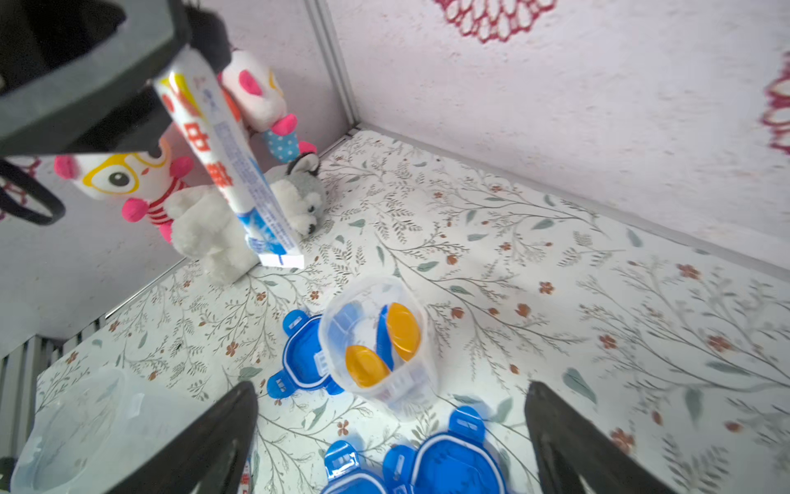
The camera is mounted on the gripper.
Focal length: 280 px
**The toothpaste tube at (187, 88): how wide? Roughly is fine. Reply in plain English.**
Somewhere near 2 centimeters.

**What's the distance to the toothpaste tube at (187, 88) from the camera position? Roughly is fine. Reply in plain English.**
10 centimeters.

